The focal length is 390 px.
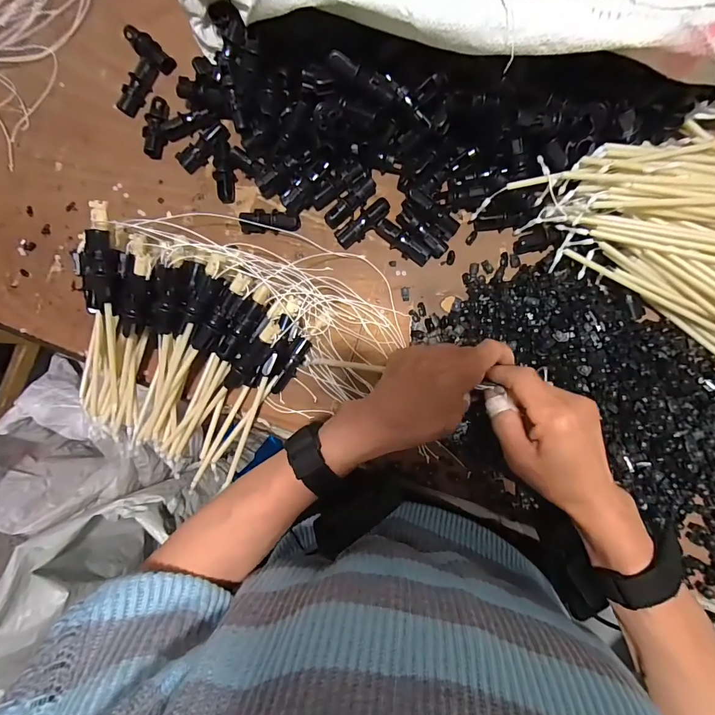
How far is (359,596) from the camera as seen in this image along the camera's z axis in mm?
220

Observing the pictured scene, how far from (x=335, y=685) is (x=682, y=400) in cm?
38.3

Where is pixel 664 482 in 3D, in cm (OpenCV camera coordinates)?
(29.0, 11.7, 36.1)

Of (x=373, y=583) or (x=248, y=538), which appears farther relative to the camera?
(x=248, y=538)

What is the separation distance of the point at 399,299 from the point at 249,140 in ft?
0.781

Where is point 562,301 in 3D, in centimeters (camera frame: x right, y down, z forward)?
(20.4, -5.6, 38.0)

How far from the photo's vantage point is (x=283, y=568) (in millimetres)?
280

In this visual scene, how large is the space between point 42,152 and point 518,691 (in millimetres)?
686

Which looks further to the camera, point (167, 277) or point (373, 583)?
point (167, 277)

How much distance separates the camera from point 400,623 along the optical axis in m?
0.209

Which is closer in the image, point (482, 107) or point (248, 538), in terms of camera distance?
point (248, 538)

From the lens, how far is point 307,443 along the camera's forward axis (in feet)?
0.899

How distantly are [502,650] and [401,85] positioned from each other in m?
0.445

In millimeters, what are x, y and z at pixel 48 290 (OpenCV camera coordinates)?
(-372, -82, 470)

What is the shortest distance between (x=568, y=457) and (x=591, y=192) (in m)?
0.256

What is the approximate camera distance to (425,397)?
0.885 ft

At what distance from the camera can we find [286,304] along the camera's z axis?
1.301 feet

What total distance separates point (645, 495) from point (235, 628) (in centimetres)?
37.0

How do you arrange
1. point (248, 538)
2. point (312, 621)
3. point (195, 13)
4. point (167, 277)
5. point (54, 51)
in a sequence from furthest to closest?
point (54, 51) → point (195, 13) → point (167, 277) → point (248, 538) → point (312, 621)

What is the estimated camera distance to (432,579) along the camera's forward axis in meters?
0.253

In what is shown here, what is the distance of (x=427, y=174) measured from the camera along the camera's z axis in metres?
0.406

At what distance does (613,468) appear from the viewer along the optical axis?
364mm

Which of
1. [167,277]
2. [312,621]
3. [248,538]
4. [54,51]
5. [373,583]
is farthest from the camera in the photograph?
[54,51]
